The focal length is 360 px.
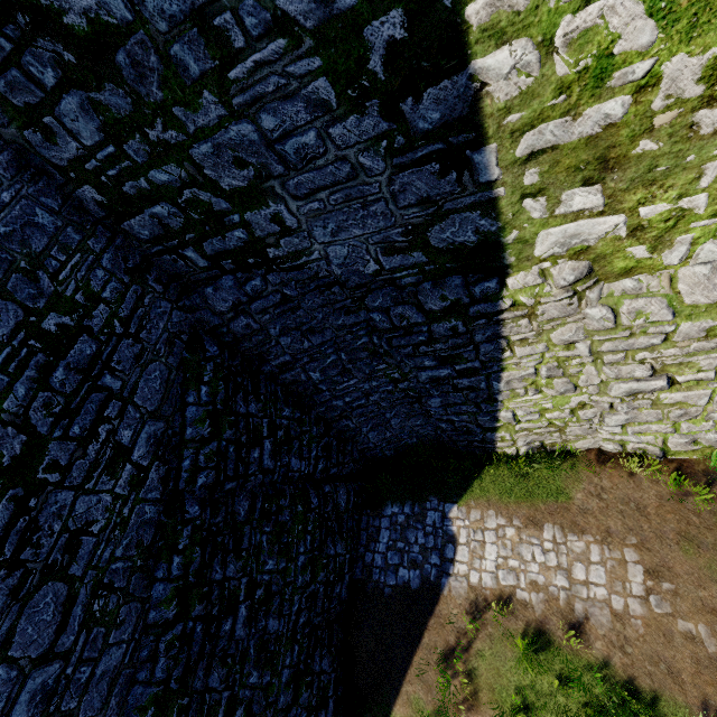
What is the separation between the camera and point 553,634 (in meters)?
7.38

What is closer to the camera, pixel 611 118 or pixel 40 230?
pixel 611 118

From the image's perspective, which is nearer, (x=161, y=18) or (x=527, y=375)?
(x=161, y=18)

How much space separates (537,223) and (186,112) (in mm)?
4569

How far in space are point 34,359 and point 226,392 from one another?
122 inches

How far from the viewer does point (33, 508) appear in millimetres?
4895

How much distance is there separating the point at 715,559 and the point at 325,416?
331 inches

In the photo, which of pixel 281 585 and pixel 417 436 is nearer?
pixel 281 585

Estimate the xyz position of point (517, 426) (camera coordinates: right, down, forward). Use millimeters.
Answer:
(3745, 1601, 8469)

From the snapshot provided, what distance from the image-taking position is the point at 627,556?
745cm

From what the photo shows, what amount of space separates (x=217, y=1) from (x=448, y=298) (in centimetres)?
453

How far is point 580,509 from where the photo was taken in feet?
26.8

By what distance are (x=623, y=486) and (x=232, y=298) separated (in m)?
9.32

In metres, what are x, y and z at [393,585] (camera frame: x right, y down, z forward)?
(0.90, 5.76, 9.10)

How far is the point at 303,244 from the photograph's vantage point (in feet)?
19.0

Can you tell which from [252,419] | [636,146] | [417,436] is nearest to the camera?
[636,146]

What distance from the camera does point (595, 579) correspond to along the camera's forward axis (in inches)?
295

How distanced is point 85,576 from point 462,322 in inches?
282

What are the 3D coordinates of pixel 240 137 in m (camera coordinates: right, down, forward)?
(-1.44, -2.70, 4.37)

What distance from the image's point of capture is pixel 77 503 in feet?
17.6

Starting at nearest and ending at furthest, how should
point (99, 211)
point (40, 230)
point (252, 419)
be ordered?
point (40, 230)
point (99, 211)
point (252, 419)

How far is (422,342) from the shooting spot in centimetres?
712

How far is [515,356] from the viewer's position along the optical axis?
6.86m
